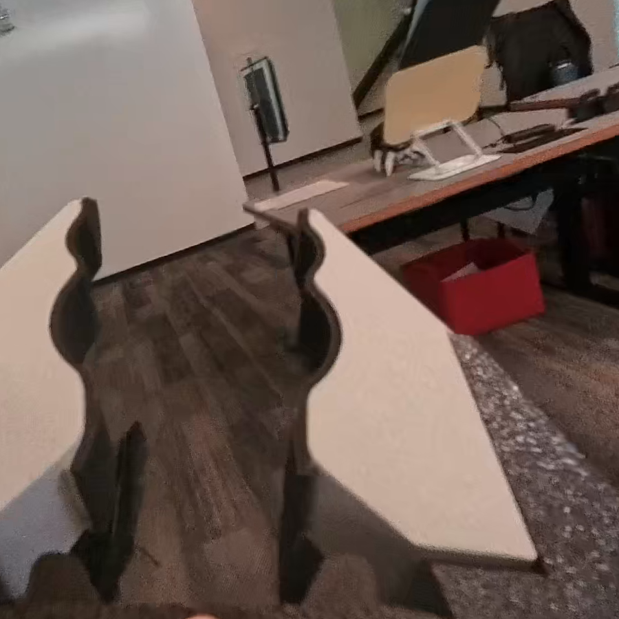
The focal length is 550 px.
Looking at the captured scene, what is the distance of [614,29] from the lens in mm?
5501

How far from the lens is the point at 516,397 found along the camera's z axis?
0.299 feet

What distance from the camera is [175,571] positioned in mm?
1480

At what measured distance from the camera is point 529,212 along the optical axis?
2738mm

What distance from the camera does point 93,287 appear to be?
4.249 m

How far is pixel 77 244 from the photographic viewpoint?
0.357 ft
